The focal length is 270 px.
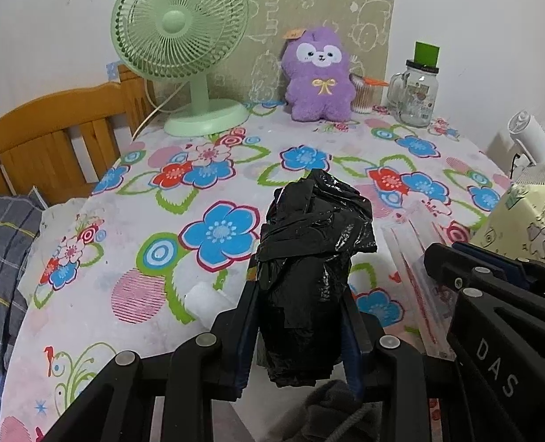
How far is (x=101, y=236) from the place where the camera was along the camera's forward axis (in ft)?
0.908

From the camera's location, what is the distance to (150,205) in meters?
0.317

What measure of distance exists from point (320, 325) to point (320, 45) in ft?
1.797

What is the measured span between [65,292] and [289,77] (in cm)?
52.4

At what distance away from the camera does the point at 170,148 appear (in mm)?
433

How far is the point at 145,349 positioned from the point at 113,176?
0.301m

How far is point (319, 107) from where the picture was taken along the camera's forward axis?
0.483 meters

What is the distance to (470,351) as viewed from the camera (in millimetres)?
56

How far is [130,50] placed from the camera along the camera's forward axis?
32.4cm

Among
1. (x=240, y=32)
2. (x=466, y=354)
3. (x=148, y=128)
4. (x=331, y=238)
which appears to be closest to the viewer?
(x=466, y=354)

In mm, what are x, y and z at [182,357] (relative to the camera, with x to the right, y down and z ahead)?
(-27, 40, 70)

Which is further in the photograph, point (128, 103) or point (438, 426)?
point (128, 103)

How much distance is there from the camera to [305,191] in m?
0.129

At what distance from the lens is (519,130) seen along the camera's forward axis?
1.603ft

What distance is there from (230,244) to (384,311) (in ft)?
0.510

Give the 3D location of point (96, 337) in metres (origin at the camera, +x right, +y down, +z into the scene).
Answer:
(-0.155, 0.100, 0.185)

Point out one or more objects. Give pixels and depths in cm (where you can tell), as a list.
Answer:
- flowered table [204, 184]: 34.6 cm
- crumpled black plastic bag [314, 259]: 10.7 cm
- grey cloth [332, 427]: 9.9 cm
- glass jar mug [418, 92]
- green fan [186, 43]: 32.6 cm

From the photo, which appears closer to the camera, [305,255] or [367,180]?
[305,255]
